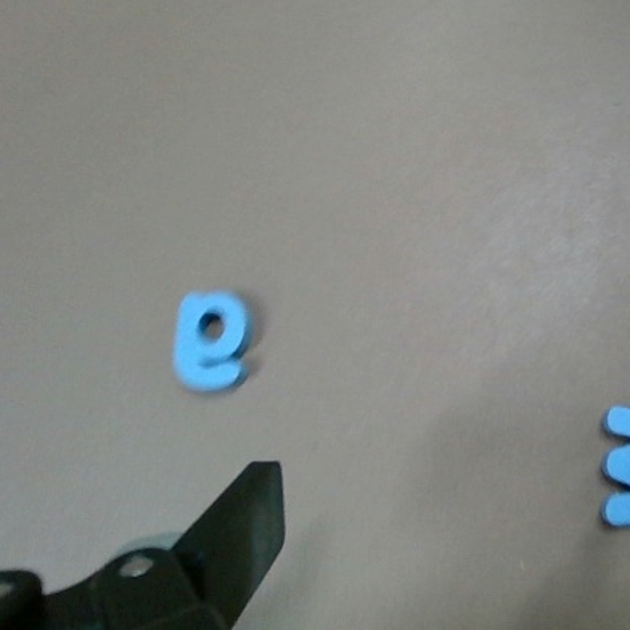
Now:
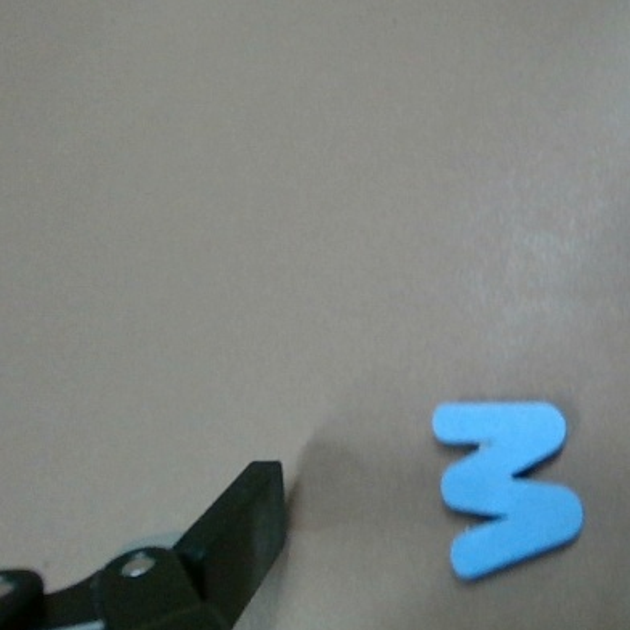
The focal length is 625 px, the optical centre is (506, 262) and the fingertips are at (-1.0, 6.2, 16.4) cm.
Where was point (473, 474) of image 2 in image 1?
[629, 458]
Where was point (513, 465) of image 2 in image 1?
out of view
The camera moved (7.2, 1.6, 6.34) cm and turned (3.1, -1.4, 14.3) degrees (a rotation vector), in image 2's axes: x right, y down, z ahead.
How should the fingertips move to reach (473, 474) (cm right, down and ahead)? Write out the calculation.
Same point in image 1: (629, 458)
Lens distortion: small
Corrected for the turn = (629, 458) rotated by (-3.1, 1.4, -14.3) degrees = (697, 457)
Parallax in x = 697 - 473 = 224 px
Pixels from centre = 697 - 506 = 191 px
Depth = (focal length * move right - pixels from centre * move ahead) / parallax = (625 * 7.2 - 191 * 6.34) / 224 = (4500 - 1210.94) / 224 = 3289.06 / 224 = 14.7 cm
Right of the camera = (x - centre x) * depth / focal length = (473 - 506) * 14.7 / 625 = -0.8 cm
Down from the camera = (y - centre y) * depth / focal length = (474 - 262) * 14.7 / 625 = 5.0 cm
Offset = (right, down, depth) - fingertips = (-0.8, 5.0, 14.7) - (-1.0, 6.2, 16.4) = (0.2, -1.2, -1.7) cm
Between the fingers? maybe
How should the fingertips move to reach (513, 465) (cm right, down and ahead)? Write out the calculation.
Same point in image 1: out of view, so can't triangulate
Estimated depth: about 14.4 cm
Right of the camera = (x - centre x) * depth / focal length = (513 - 506) * 14.4 / 625 = 0.2 cm
Down from the camera = (y - centre y) * depth / focal length = (465 - 262) * 14.4 / 625 = 4.7 cm
Offset = (right, down, depth) - fingertips = (0.2, 4.7, 14.4) - (-1.0, 6.2, 16.4) = (1.2, -1.5, -2.0) cm
Between the fingers? maybe
